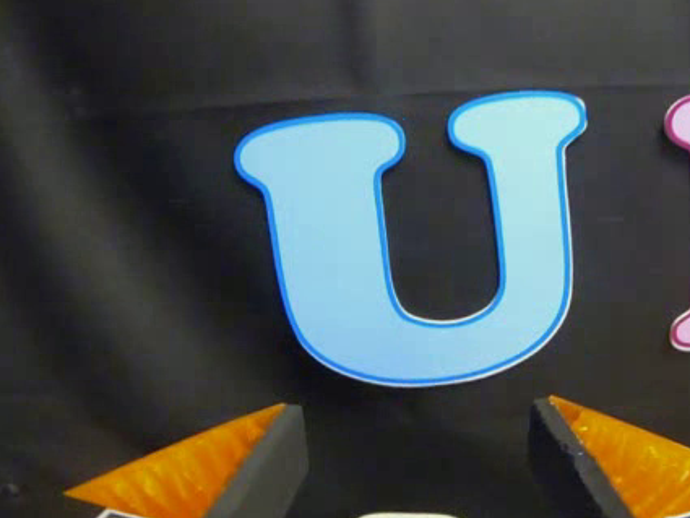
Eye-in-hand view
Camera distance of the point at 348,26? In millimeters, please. Along the camera's viewing axis, the point at 348,26 is 428 mm out.
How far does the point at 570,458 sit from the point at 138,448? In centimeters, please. Measured in 3D, the distance from the point at 138,448 to the point at 570,458 is 60.6 cm.
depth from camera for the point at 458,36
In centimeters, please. Relative to the camera, the point at 458,36 sits at a depth of 41.6 cm.
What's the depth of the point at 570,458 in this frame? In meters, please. The point at 570,458 has a depth from the camera of 0.107 m.
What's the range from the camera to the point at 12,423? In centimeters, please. In this image, the depth of the point at 12,423 is roughly 58.2 cm.
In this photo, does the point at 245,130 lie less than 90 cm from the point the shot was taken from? yes
